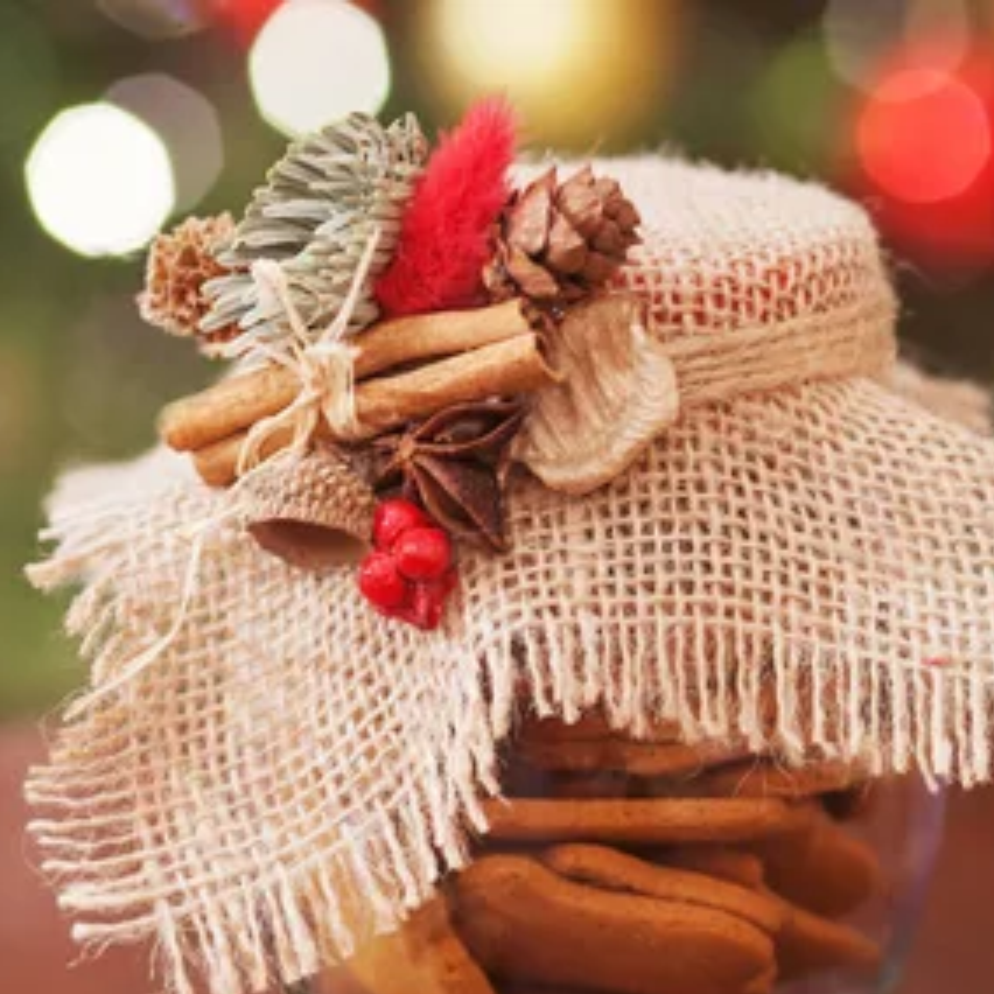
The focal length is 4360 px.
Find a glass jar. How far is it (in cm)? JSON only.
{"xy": [635, 971], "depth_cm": 73.0}
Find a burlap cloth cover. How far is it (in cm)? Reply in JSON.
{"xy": [617, 610], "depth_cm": 71.3}
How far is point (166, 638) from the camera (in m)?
0.739
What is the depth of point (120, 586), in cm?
74.8
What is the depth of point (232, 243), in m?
0.730
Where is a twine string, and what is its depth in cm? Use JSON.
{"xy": [295, 421], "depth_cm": 72.3}
